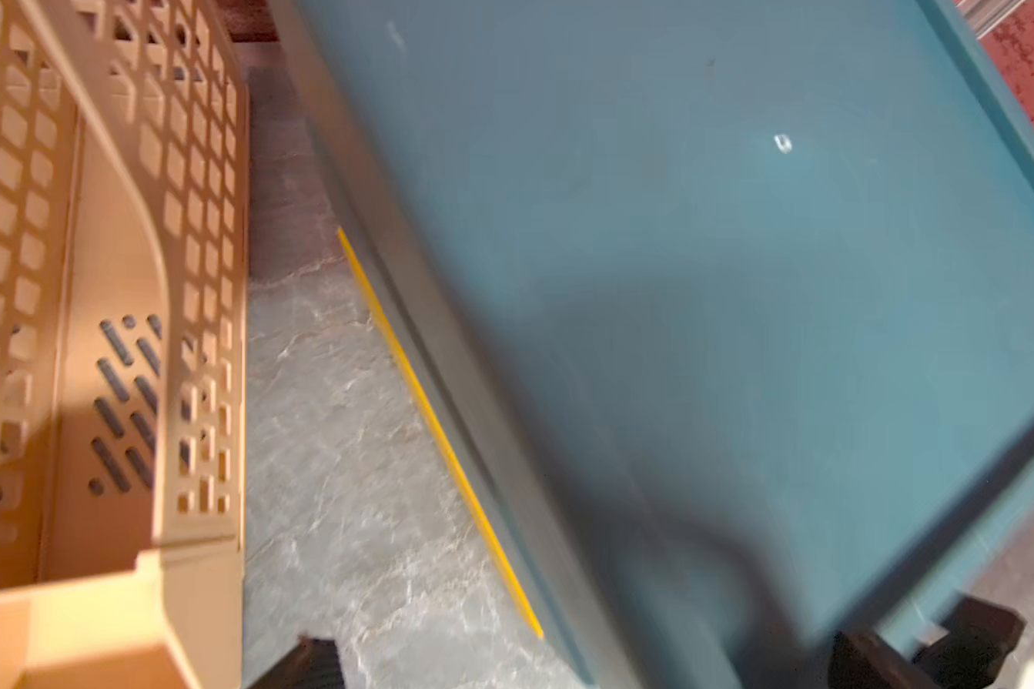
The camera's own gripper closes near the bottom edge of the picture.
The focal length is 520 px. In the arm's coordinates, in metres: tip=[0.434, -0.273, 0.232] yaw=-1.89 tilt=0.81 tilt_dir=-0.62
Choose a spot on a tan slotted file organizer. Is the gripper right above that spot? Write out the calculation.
Tan slotted file organizer: at (51, 105)
Going straight down, the gripper lands at: (474, 574)
Offset right in the image ≈ -0.229 m
Offset up in the image ≈ 0.218 m
Image right, in the arm's axes = (cos(yaw), sin(yaw)) = (cos(-1.89), sin(-1.89)) = (-0.314, -0.949)
Image up, in the arm's axes = (-sin(yaw), cos(yaw)) = (0.949, -0.314)
Move = offset right × image right + offset up × image up = -0.229 × (-0.314, -0.949) + 0.218 × (0.949, -0.314) = (0.279, 0.149) m
Target = tip + move = (0.434, -0.273) + (0.279, 0.149) = (0.713, -0.124) m
Distance to move = √(0.279² + 0.149²) = 0.316 m
Lined up (within 0.02 m)? 0.316 ≥ 0.02, so no
